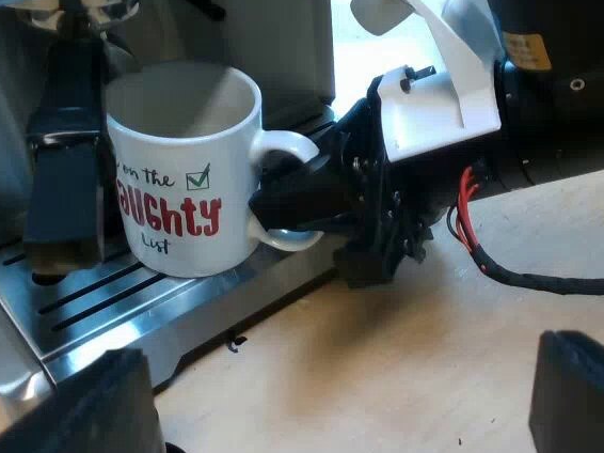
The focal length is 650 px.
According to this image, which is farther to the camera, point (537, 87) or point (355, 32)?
point (355, 32)

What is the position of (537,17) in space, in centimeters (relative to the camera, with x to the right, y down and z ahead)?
(8.4, -7.4, 23.2)

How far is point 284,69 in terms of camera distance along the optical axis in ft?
1.591

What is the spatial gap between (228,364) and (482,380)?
154 millimetres

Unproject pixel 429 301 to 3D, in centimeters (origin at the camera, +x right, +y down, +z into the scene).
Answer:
(8.7, 5.1, 43.8)

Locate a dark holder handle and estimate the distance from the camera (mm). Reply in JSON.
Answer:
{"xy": [62, 173], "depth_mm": 210}

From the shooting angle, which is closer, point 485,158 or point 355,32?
point 485,158

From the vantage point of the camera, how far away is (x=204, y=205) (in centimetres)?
33.3

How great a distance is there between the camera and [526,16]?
0.766 ft

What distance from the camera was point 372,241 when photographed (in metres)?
0.259

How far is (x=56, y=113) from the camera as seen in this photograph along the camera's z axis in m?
0.227

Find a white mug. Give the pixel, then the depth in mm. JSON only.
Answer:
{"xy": [186, 173], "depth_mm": 317}

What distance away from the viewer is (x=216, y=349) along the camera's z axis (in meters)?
0.401

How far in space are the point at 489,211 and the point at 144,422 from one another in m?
0.443

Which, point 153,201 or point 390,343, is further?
point 390,343

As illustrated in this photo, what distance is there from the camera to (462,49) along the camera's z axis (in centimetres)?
25.9

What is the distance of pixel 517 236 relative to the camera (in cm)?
49.4

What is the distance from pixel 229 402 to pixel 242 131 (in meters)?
0.157
